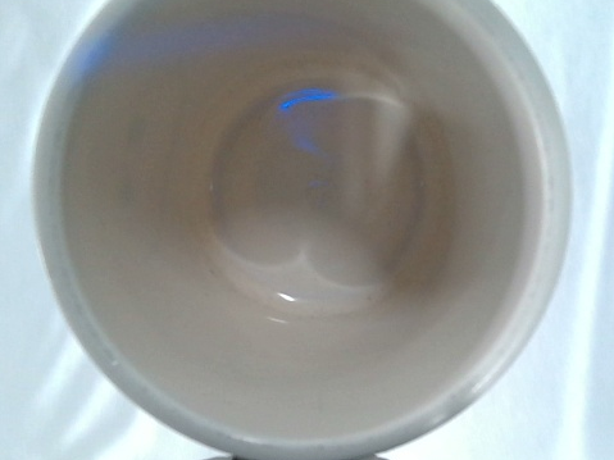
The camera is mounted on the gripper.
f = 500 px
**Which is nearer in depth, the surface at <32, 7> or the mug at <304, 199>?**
Looks like the mug at <304, 199>.

